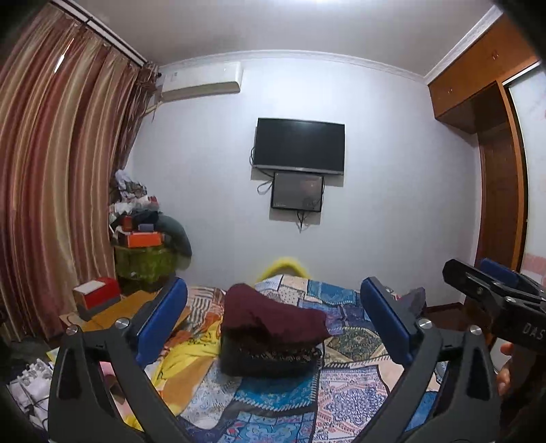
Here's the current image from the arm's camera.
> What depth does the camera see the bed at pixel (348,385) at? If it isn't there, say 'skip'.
0.39m
